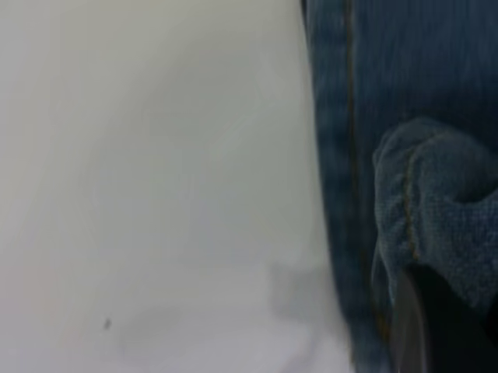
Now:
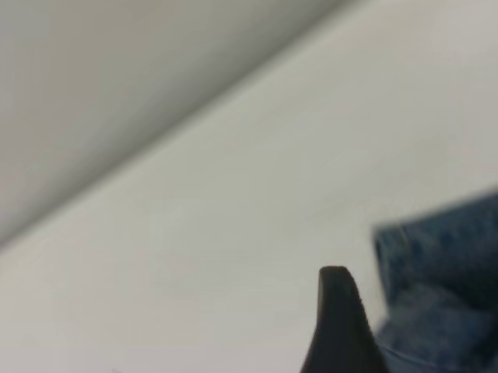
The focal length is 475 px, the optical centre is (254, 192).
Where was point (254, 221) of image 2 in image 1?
out of view
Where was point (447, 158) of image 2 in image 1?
out of view
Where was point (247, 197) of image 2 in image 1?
out of view
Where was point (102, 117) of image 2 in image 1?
out of view
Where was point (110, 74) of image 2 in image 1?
out of view
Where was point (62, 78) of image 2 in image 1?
out of view
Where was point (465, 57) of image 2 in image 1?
out of view
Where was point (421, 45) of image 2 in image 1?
out of view
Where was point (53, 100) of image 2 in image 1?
out of view
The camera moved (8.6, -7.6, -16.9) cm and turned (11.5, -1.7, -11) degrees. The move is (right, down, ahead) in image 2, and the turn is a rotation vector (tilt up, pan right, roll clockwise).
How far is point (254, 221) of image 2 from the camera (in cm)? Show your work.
Match in image 1: out of view, so can't triangulate
Estimated depth ~ 41.4 cm
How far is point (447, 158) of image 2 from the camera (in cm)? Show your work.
Match in image 1: out of view, so can't triangulate
Estimated depth ~ 37.2 cm
